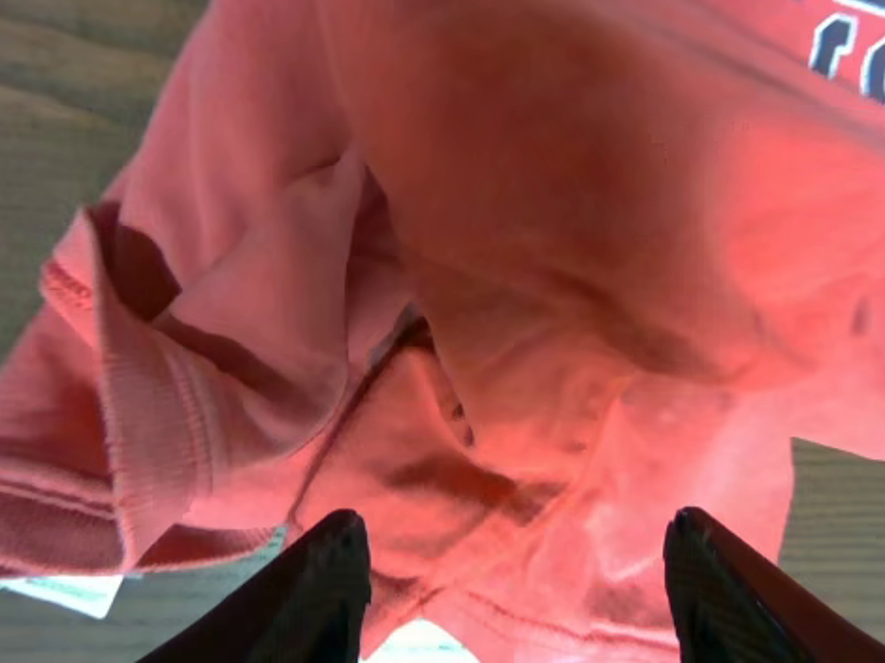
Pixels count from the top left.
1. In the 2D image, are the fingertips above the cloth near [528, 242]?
no
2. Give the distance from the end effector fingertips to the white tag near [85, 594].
0.141 metres
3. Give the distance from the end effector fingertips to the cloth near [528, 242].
0.088 metres
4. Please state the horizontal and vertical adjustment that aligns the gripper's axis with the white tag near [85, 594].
0.117 metres left / 0.066 metres down
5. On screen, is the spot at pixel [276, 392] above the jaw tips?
yes
